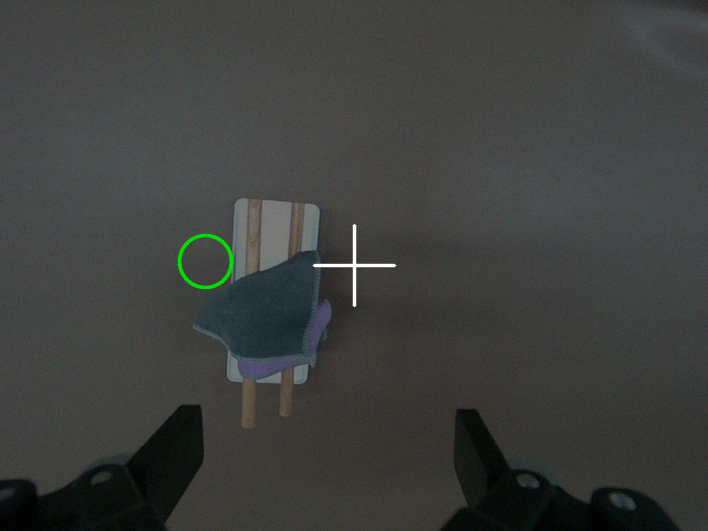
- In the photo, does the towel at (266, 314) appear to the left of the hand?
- yes
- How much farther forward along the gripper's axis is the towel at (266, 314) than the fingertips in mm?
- about 266 millimetres
